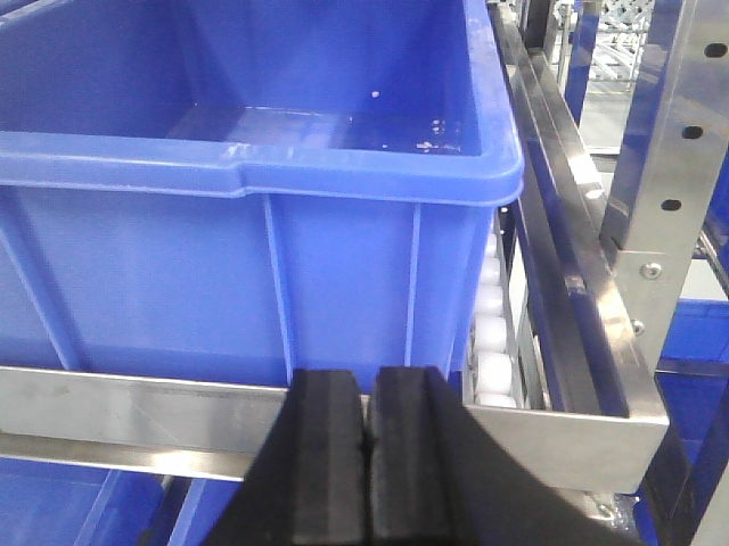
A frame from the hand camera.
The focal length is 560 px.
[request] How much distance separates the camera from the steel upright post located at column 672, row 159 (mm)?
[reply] 369 mm
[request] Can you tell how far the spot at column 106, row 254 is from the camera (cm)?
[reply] 28.6 cm
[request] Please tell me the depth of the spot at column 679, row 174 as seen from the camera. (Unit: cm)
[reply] 37.3 cm
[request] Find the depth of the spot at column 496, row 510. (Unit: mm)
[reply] 70 mm
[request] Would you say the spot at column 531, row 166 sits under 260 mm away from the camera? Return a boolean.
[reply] false
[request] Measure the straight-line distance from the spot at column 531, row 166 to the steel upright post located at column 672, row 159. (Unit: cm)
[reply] 23.9 cm
